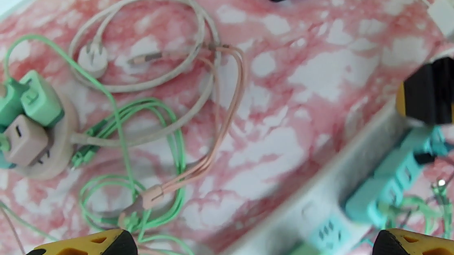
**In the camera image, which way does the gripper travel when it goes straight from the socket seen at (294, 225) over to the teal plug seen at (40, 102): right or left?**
left

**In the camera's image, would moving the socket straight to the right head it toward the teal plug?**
no

